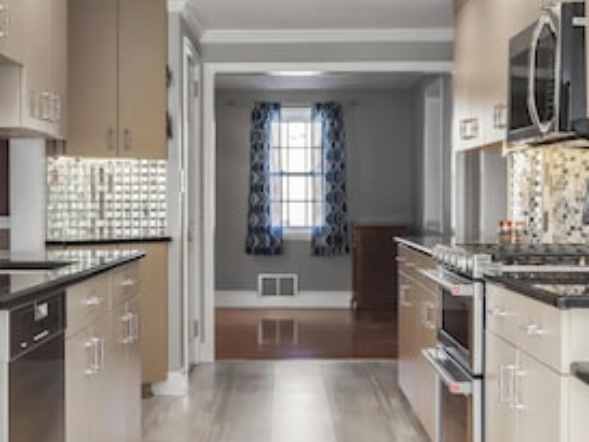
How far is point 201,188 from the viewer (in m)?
6.37

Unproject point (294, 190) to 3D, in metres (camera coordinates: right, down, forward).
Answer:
(0.00, -0.33, 10.10)

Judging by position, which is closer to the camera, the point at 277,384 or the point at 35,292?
the point at 35,292

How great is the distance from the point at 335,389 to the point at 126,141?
191cm

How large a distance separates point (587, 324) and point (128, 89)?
3735mm

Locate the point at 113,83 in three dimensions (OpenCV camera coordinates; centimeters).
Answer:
(-103, -79, 525)

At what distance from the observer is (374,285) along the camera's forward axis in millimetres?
9474

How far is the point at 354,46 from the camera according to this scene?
6.35 meters

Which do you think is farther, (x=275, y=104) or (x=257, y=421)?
(x=275, y=104)

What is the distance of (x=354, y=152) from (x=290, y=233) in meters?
1.14

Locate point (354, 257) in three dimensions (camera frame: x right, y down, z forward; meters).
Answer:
(0.63, 0.38, 9.62)

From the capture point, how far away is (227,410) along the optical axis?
4.92m

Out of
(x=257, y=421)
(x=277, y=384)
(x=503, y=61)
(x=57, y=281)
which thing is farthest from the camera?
(x=277, y=384)

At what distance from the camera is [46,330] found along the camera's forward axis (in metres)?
2.39

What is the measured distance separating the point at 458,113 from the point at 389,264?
4.49m

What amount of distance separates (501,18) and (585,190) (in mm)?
869

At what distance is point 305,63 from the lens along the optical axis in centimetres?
630

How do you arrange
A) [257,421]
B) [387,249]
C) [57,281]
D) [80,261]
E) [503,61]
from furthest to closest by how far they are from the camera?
[387,249], [257,421], [503,61], [80,261], [57,281]

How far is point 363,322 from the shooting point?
8722 mm

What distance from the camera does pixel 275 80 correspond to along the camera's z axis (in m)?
9.16

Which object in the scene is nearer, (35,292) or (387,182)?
(35,292)

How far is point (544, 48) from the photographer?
3079 millimetres

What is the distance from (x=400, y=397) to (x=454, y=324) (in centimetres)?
210
